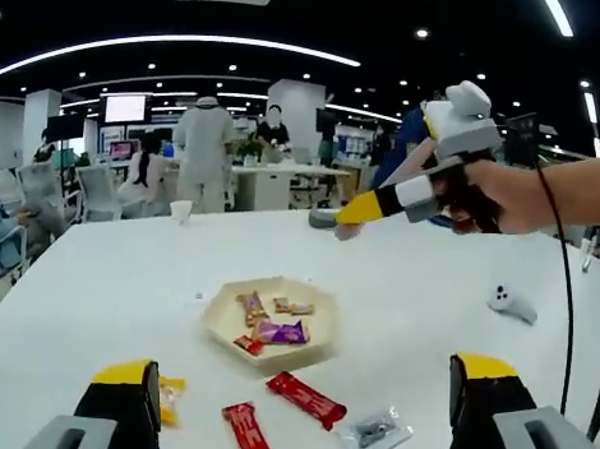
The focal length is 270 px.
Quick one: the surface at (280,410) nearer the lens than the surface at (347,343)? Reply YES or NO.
YES.
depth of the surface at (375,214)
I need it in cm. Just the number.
24.0
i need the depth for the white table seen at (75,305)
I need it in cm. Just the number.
36.0
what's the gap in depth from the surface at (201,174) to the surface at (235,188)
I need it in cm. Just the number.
100.2
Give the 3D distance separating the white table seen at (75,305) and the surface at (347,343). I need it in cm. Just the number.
49.3
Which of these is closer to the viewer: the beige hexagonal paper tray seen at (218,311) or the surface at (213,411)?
surface at (213,411)
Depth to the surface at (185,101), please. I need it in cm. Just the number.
538.0
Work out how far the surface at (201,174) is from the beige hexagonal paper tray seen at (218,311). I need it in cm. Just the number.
197.8
